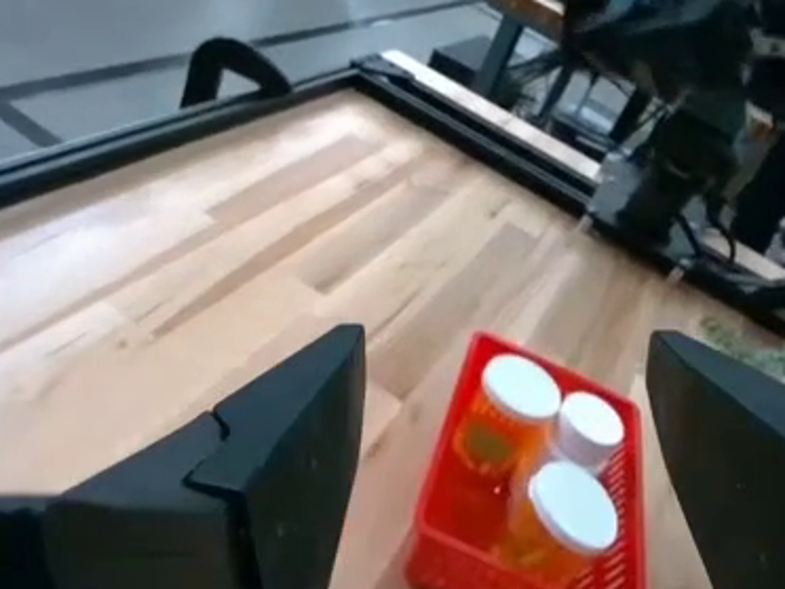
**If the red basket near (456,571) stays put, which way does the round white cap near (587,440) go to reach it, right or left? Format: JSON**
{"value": "left"}

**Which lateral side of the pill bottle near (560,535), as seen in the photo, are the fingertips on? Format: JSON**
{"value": "left"}

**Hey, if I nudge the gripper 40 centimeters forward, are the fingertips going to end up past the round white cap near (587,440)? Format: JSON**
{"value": true}

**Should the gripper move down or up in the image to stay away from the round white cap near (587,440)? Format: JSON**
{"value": "up"}

